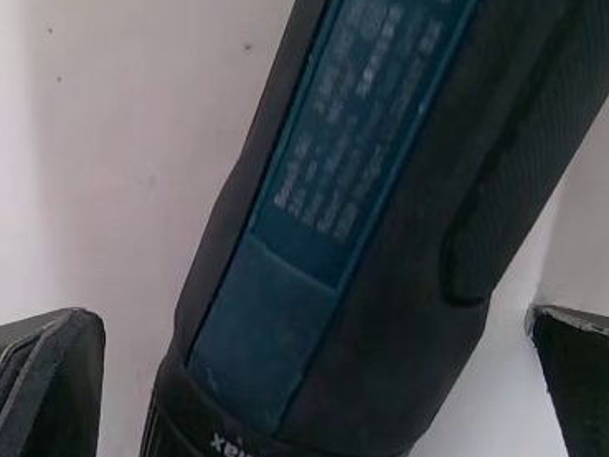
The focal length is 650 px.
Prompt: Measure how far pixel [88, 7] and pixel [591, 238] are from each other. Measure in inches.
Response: around 3.5 inches

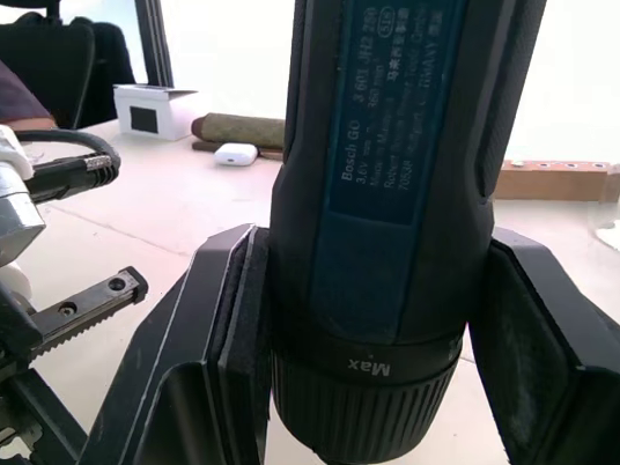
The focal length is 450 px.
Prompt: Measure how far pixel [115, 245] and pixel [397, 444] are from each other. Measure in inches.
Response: around 15.4 inches

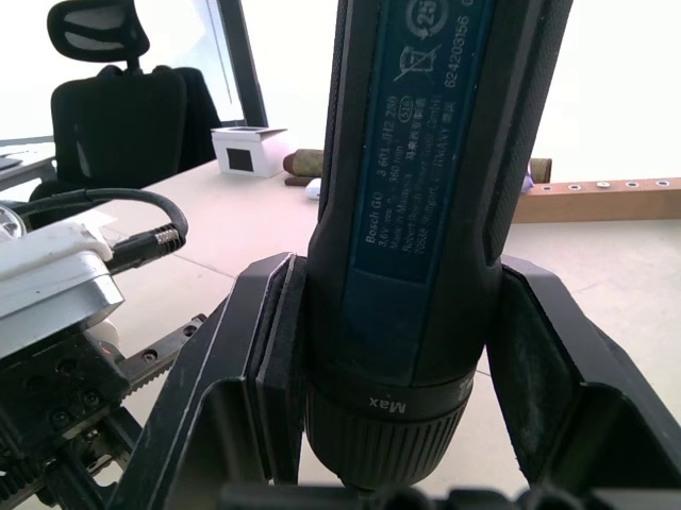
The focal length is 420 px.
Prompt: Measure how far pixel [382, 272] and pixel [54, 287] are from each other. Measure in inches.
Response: around 3.8 inches

